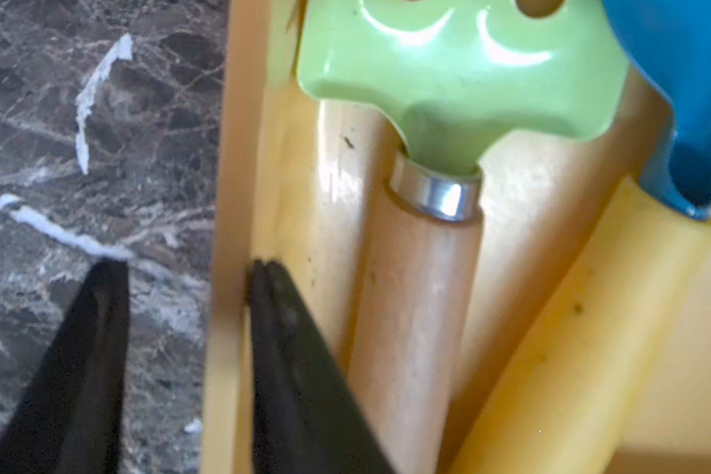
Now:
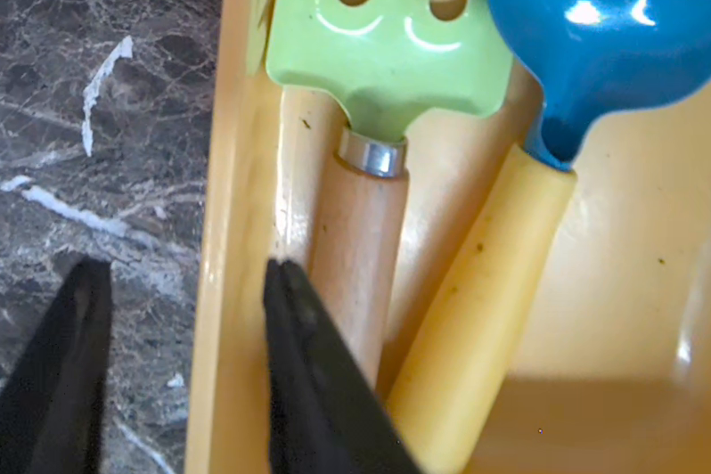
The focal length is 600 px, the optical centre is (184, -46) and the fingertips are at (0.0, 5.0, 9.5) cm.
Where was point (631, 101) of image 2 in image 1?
out of view
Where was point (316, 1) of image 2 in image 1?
out of view
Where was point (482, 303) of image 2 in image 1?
[580, 379]
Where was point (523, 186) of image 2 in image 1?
[640, 235]
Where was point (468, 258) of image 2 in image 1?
[561, 318]
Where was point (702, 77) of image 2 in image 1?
out of view
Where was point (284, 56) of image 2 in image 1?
[320, 62]
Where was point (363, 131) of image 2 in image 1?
[422, 159]
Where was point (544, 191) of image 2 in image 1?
[670, 242]
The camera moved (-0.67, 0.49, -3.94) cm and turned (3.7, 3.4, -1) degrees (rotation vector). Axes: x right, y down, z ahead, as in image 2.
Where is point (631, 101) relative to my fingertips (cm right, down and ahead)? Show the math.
Same point in image 1: out of view, so can't triangulate
Depth ≈ 16.5 cm
Right of the camera ≈ 12.3 cm
Down from the camera ≈ 3.8 cm
Offset = (right, down, depth) - fingertips = (12.3, 3.8, 16.5) - (0.0, 5.0, 9.5) = (12.3, -1.2, 7.0) cm
Between the fingers? no
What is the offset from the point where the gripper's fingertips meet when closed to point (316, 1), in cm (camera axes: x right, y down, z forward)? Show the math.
Same point in image 1: out of view, so can't triangulate
Depth ≈ 17.6 cm
Right of the camera = (x - centre x) * depth / focal length = (316 - 184) * 17.6 / 600 = 3.9 cm
Down from the camera = (y - centre y) * depth / focal length = (1 - (-46)) * 17.6 / 600 = 1.4 cm
Offset = (right, down, depth) - fingertips = (3.9, 1.4, 17.6) - (0.0, 5.0, 9.5) = (3.9, -3.6, 8.1) cm
Between the fingers? no
